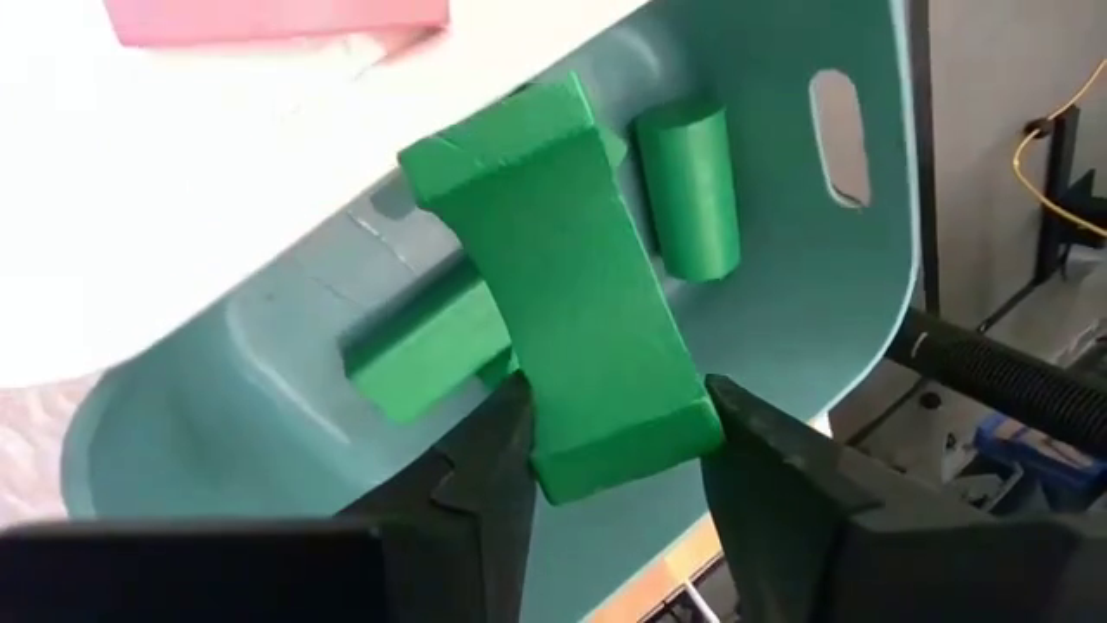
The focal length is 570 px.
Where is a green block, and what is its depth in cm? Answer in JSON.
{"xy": [563, 276], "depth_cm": 9.2}
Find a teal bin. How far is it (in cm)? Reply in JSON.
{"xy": [813, 296], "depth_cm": 20.6}
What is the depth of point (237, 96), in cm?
14.7
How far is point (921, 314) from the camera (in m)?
1.39
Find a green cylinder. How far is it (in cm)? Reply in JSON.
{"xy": [687, 187], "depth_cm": 20.3}
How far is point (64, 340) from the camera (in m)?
0.09
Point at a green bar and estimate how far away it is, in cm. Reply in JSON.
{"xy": [415, 353], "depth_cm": 19.0}
